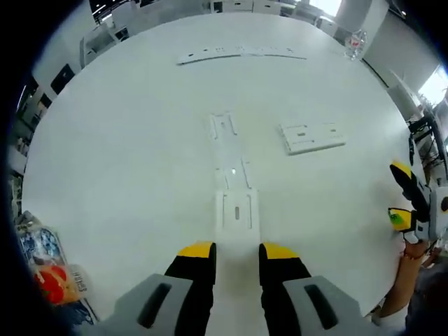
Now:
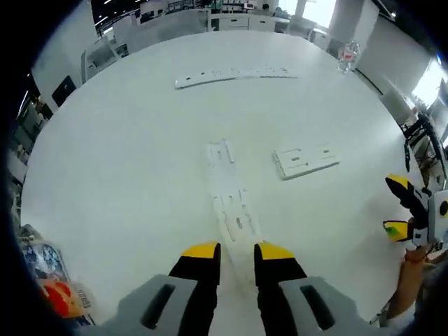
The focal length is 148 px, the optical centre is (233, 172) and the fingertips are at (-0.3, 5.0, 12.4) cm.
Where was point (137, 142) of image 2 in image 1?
[139, 117]
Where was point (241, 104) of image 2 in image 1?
[245, 80]
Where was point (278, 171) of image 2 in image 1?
[283, 145]
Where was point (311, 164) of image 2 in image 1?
[317, 141]
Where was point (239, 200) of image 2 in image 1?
[242, 173]
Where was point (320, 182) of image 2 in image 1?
[326, 160]
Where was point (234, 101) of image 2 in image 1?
[238, 76]
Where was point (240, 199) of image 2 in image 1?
[243, 172]
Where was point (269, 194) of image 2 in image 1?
[274, 168]
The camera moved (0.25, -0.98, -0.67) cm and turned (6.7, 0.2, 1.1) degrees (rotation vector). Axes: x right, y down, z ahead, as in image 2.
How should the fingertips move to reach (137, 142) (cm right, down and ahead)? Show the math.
Match in image 1: (139, 117)
Lens distortion: too large to triangulate
Depth ~ 16.3 cm
Right of the camera ~ -12.7 cm
Down from the camera ~ -4.1 cm
From the fingertips = (right, down, depth) - fingertips = (-12.7, -4.1, 16.3) - (-0.3, 5.0, 12.4) = (-12.4, -9.1, 3.9) cm
Between the fingers? no
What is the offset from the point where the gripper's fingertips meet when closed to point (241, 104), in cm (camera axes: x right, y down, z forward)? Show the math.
Match in image 1: (245, 80)
Lens distortion: too large to triangulate
Depth ~ 19.1 cm
Right of the camera ~ 1.0 cm
Down from the camera ~ -9.5 cm
From the fingertips = (right, down, depth) - fingertips = (1.0, -9.5, 19.1) - (-0.3, 5.0, 12.4) = (1.3, -14.5, 6.7) cm
Between the fingers? no
